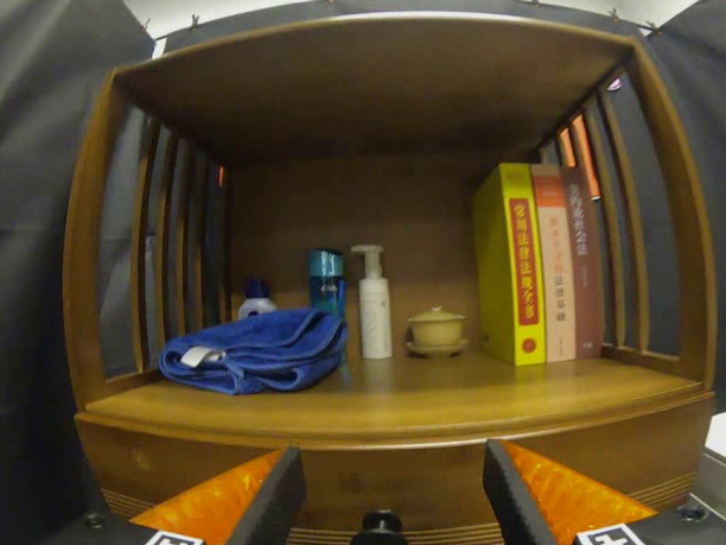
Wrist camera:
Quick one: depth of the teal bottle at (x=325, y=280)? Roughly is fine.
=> Estimated at 57 centimetres.
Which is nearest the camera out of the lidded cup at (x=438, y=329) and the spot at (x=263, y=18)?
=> The lidded cup at (x=438, y=329), by the look of it.
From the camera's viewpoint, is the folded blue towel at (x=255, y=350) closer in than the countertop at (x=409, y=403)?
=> nope
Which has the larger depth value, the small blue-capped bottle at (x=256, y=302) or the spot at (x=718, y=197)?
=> It would be the spot at (x=718, y=197).
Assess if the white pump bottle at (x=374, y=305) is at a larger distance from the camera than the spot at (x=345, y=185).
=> nope
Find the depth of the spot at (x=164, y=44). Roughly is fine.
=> Around 128 centimetres.
